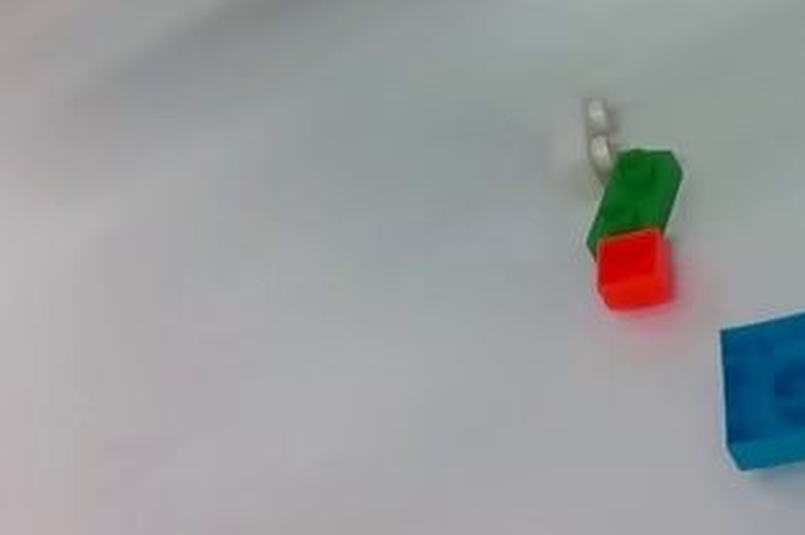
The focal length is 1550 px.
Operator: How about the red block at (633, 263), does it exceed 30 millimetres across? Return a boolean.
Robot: false
